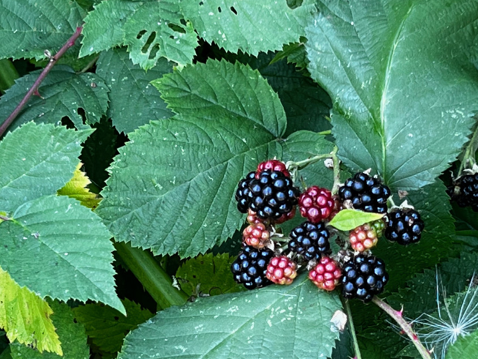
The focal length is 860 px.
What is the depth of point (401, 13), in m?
0.378
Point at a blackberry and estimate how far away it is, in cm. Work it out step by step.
Position in the image: (365, 193)
Edges: (342, 186), (386, 200)
Size in pixels = √((386 - 342)² + (200 - 186)²) = 46 px
Actual size ≈ 1.9 cm
Depth = focal length · actual size / size in pixels = 860 · 1.9 / 46 = 35.5 cm
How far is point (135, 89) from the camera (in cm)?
46.5
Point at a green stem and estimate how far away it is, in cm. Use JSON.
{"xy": [413, 340], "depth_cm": 34.2}
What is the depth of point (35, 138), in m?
0.406
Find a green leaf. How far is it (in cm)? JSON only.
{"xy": [220, 351], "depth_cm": 34.1}
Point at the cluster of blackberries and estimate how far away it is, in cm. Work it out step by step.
Position in the image: (315, 232)
Edges: (243, 229), (417, 240)
Size in pixels = √((417 - 243)² + (240 - 229)²) = 174 px
Actual size ≈ 7.1 cm
Depth = focal length · actual size / size in pixels = 860 · 7.1 / 174 = 35.1 cm
